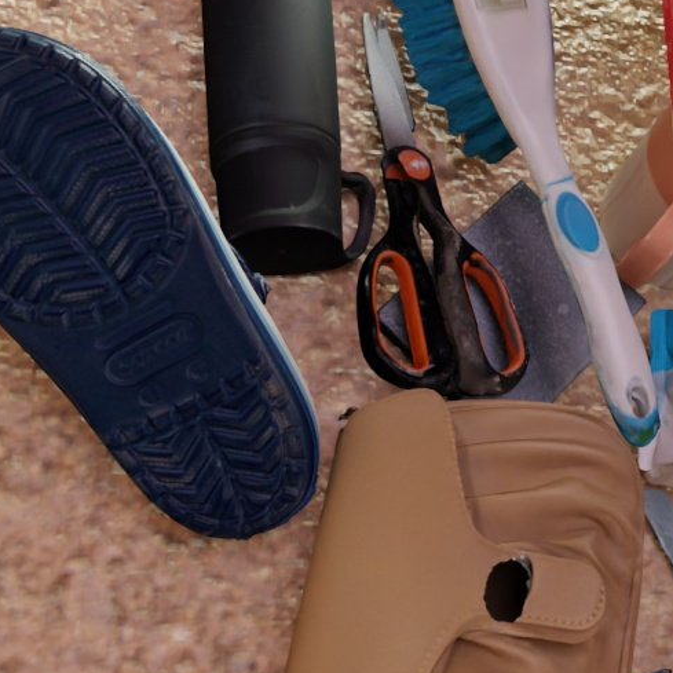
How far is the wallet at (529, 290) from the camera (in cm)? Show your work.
Edges: (383, 329), (543, 217)
Real size ≈ 10.1 cm
Size in pixels = √((543 - 383)² + (329 - 217)²) = 195 px
Focal length ≈ 1260 px
Distance from the camera = focal length · real size / size in pixels = 1260 · 10.1 / 195 = 65.3 cm
